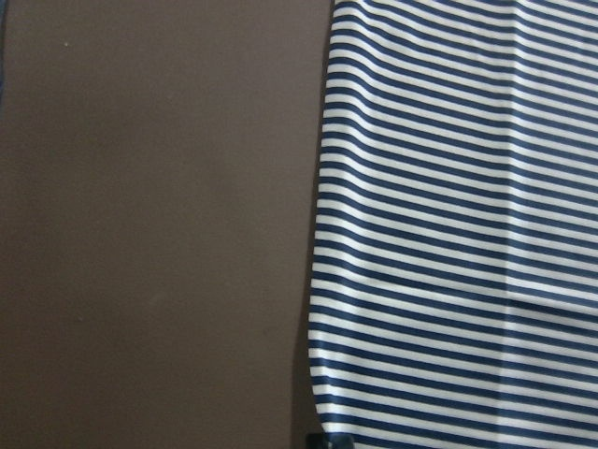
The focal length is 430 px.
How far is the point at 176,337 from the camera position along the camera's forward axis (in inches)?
6.60

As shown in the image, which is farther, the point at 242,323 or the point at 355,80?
the point at 355,80

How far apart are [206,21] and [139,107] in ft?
0.154

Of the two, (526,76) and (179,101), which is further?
(526,76)

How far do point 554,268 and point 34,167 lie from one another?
22.5cm

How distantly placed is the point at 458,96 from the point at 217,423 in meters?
0.177

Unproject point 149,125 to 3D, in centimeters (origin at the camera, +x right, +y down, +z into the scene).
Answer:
(-6.1, -4.1, 17.7)

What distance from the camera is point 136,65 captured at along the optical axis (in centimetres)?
17.9

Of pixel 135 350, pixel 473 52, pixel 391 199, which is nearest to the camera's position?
pixel 135 350

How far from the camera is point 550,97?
211mm

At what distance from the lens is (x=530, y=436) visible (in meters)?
0.183

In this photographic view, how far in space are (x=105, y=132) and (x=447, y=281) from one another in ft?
0.508

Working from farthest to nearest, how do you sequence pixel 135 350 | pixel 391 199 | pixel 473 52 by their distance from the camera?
pixel 473 52 > pixel 391 199 > pixel 135 350

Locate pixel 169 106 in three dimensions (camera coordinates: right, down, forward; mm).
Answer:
(-53, -50, 179)

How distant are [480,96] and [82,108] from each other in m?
0.177

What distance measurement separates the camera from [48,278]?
0.165 metres

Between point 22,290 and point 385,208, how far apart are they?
0.483 ft

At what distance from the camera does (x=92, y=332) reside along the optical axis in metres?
0.164

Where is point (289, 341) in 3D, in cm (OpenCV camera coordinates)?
(-0.4, 4.6, 17.3)

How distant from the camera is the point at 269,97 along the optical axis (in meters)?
0.184

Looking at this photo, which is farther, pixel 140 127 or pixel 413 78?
pixel 413 78

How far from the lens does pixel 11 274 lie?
16.4cm

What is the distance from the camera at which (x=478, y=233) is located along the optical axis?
0.194 metres
